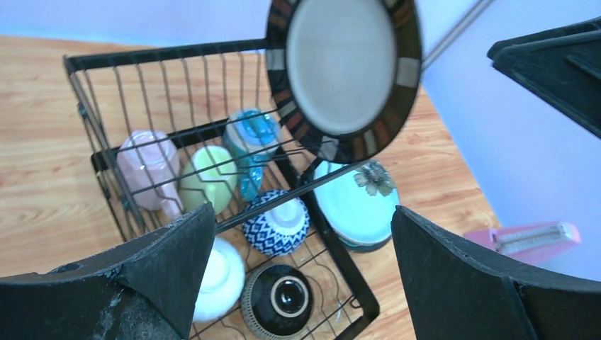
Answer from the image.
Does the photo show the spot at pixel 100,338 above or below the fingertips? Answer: below
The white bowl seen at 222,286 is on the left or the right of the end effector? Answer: left
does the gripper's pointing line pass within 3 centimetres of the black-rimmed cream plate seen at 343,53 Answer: no
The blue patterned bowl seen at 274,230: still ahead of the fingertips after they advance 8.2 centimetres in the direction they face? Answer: yes
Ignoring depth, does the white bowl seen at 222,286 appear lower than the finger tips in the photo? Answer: yes
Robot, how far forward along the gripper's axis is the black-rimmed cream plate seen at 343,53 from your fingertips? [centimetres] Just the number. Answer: 22
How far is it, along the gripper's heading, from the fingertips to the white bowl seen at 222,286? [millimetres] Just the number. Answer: 51
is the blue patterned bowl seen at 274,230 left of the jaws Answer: yes
